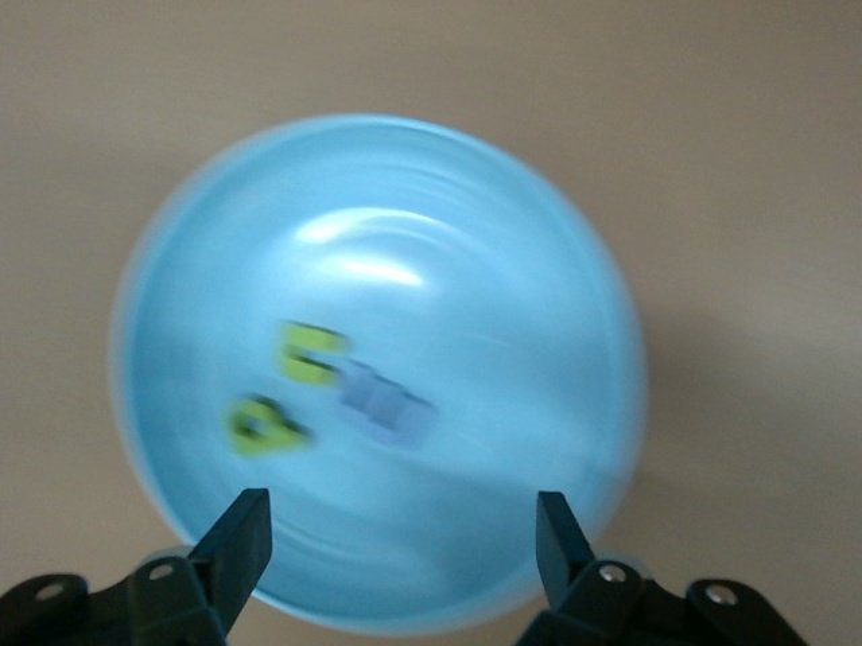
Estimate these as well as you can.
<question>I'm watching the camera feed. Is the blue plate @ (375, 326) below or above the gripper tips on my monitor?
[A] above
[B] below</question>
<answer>[A] above</answer>
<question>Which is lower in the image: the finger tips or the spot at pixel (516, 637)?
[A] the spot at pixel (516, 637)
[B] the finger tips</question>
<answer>[A] the spot at pixel (516, 637)</answer>
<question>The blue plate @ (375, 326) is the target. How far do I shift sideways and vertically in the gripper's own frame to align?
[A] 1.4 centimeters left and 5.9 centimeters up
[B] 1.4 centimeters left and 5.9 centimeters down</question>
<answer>[A] 1.4 centimeters left and 5.9 centimeters up</answer>
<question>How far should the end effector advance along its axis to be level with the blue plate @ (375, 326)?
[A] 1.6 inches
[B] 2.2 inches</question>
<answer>[B] 2.2 inches</answer>
